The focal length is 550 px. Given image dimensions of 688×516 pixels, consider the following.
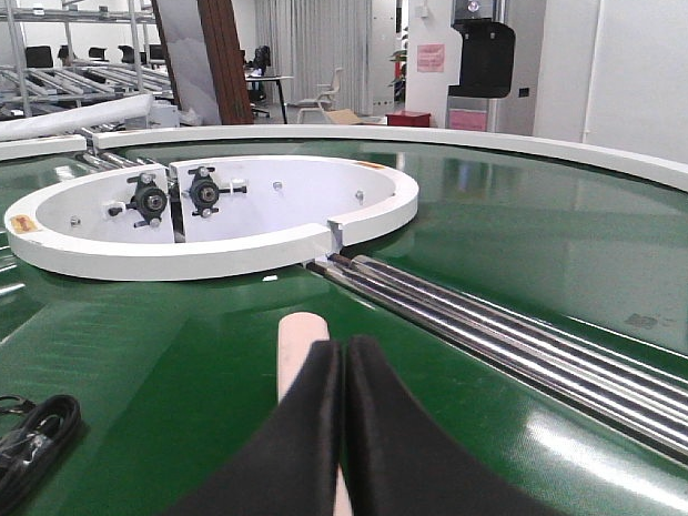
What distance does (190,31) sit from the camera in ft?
6.706

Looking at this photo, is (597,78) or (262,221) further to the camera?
(597,78)

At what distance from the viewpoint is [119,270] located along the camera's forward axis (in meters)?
0.630

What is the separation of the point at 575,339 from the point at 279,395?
30.5 cm

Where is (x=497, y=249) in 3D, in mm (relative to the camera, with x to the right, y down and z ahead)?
(209, -12, 746)

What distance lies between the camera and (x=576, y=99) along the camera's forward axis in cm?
341.9

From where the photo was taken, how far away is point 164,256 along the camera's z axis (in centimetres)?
62.2

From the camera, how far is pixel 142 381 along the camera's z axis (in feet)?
1.494

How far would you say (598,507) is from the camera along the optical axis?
0.326 m

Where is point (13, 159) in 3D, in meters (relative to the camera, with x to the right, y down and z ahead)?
(-0.821, -0.247, 1.362)

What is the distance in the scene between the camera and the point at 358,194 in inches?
43.03

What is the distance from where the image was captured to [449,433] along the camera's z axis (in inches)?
15.42

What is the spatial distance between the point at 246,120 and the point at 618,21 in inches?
92.12

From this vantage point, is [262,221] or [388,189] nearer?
[388,189]

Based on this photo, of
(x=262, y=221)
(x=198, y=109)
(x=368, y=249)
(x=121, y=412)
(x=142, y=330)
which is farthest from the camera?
(x=198, y=109)

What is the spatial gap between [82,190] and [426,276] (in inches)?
25.02

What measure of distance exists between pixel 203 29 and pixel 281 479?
2107 mm
